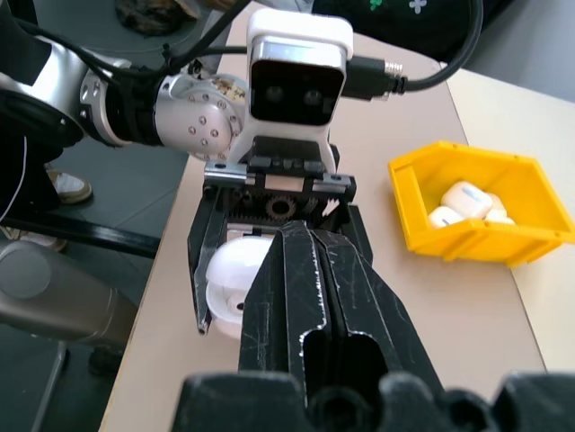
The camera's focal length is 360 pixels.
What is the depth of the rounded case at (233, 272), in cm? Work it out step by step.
Actual size: about 3.6 cm
Opposite edges: (216, 326), (245, 236)
Size in the image = sqrt((245 - 216)^2 + (326 - 236)^2) = 95 px
Distance from the camera = focal length * actual size / size in the image = 360 * 3.6 / 95 = 13.6 cm
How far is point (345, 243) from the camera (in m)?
0.078
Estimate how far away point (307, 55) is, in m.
0.142
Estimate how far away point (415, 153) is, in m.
0.388
